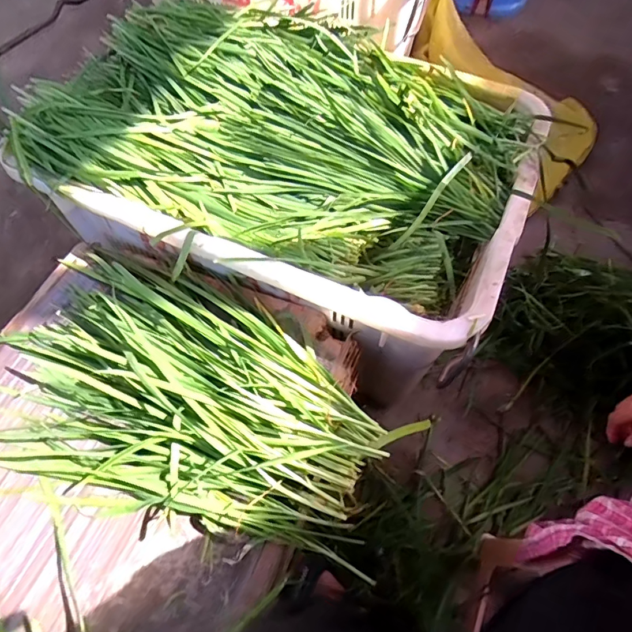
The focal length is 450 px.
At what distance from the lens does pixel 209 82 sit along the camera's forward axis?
2.098 ft

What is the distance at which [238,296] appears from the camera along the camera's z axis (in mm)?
571

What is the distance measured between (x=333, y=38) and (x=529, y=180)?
384 mm

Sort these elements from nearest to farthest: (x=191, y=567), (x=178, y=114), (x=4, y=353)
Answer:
(x=191, y=567), (x=4, y=353), (x=178, y=114)

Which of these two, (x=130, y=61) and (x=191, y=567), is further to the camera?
(x=130, y=61)

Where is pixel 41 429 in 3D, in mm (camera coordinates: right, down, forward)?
(-298, 123, 499)

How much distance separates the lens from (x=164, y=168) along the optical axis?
1.908 ft

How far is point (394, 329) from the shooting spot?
0.475m

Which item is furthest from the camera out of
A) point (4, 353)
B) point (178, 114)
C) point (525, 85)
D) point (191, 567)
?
point (525, 85)

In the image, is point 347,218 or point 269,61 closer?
point 347,218

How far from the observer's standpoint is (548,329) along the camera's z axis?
795mm

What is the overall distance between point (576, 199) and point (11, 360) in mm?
1174

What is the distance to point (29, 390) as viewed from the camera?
0.523 m

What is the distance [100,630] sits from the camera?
41.0cm

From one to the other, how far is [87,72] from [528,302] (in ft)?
2.677

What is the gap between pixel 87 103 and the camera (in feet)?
1.876

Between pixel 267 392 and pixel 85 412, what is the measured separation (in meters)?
0.209

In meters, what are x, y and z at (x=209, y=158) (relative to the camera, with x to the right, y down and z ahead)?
(-0.145, -0.215, 0.606)

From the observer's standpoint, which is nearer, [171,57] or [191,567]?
[191,567]

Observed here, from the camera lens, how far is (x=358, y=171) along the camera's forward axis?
1.955 feet

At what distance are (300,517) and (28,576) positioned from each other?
25.9cm

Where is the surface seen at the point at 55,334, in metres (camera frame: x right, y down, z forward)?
(-0.312, 0.021, 0.547)

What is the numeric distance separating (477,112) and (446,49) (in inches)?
23.45
